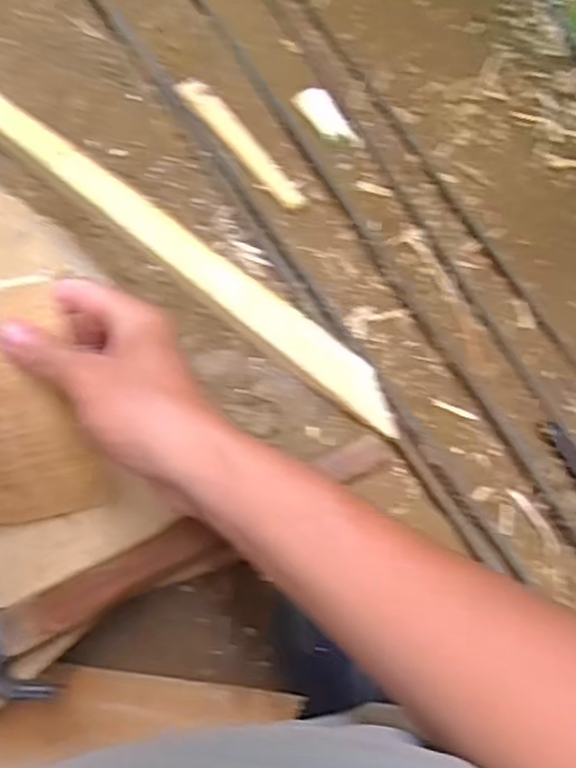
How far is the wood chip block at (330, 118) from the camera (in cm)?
65.5
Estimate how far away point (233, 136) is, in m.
0.627
